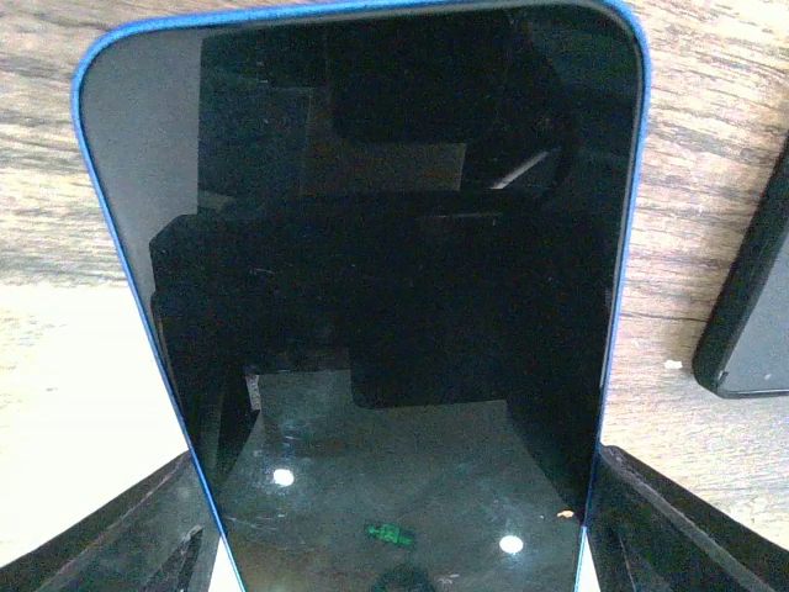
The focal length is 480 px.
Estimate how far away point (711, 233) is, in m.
0.167
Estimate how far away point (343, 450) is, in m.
0.081
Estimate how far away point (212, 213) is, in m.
0.063
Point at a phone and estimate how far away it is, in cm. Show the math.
Position in the image: (367, 204)
Edge pixels: (136, 296), (619, 296)
Span in pixels = 619 - 136 = 483 px
Physical span ≈ 6.9 cm
Distance = focal length * physical span / span in pixels = 480 * 6.9 / 483 = 6.9 cm
